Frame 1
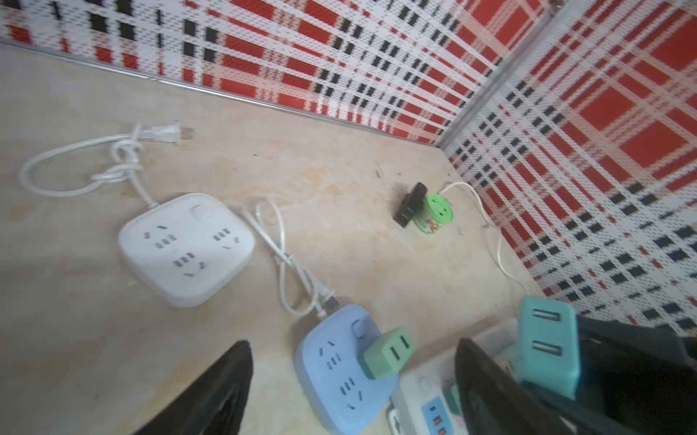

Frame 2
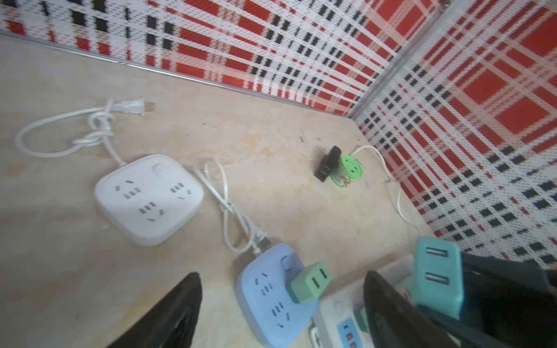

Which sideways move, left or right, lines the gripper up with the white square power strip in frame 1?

left

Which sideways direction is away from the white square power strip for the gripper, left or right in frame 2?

right

